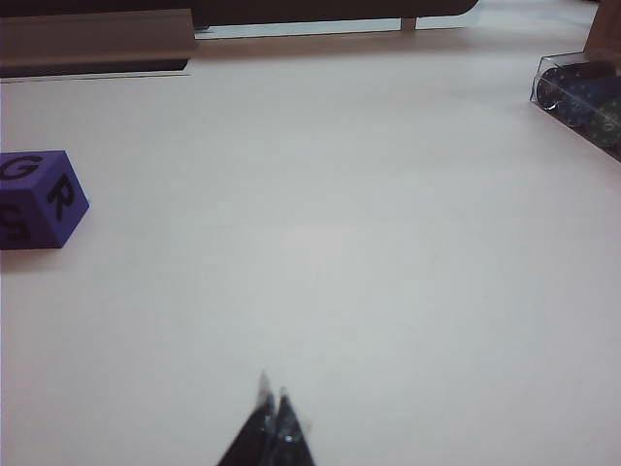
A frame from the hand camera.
lateral gap to the purple end block = 17.5 centimeters to the left.
the purple end block distance along gripper axis = 19.4 centimeters.
